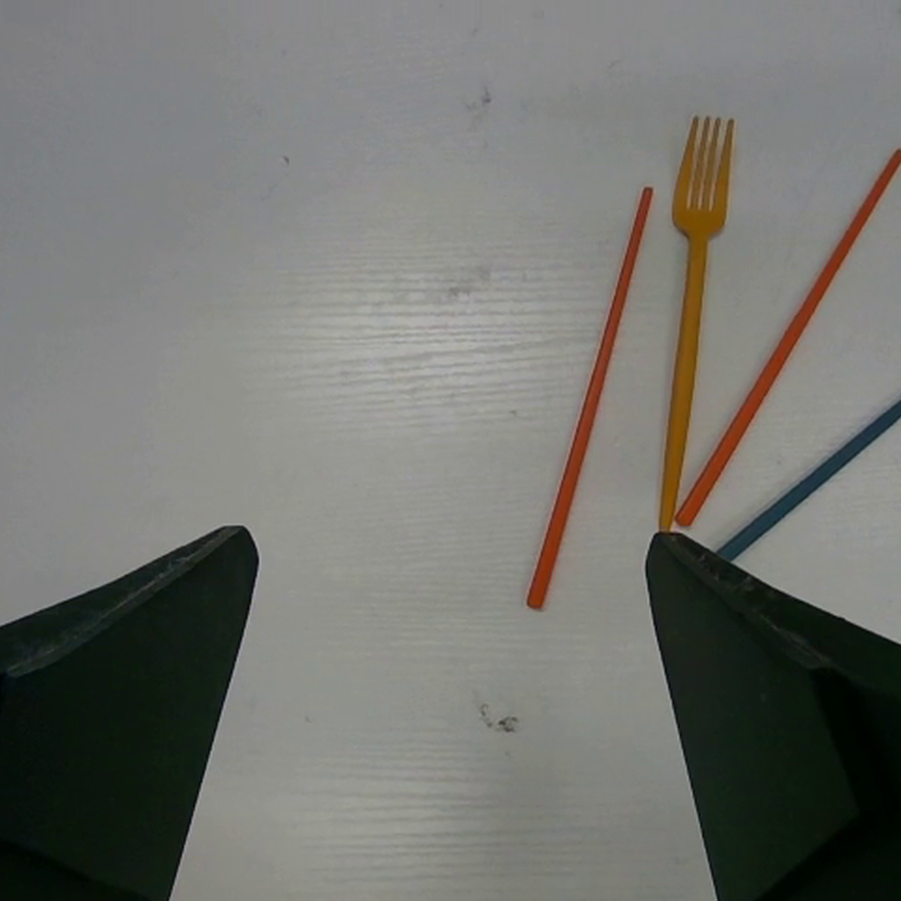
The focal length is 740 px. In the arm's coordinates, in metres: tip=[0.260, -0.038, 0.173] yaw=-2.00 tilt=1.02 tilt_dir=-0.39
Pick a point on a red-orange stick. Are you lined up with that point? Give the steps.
Red-orange stick: pixel (541, 582)
Going straight down, the gripper lands at: (488, 556)
Gap right in the picture ≈ 0.022 m
Gap up in the picture ≈ -0.011 m
Picture right, in the arm's axes = (cos(yaw), sin(yaw)) = (cos(-2.00), sin(-2.00)) = (-0.416, -0.909)
Picture up, in the arm's axes = (-sin(yaw), cos(yaw)) = (0.909, -0.416)
Move = gap right * picture right + gap up * picture up = 0.022 * (-0.416, -0.909) + (-0.011) * (0.909, -0.416) = (-0.019, -0.015) m
Target = tip + move = (0.260, -0.038) + (-0.019, -0.015) = (0.241, -0.053) m
Length of the move = sqrt((-0.019)^2 + (-0.015)^2) = 0.024 m
Lined up (within 0.02 m)? 0.024 >= 0.02, so no
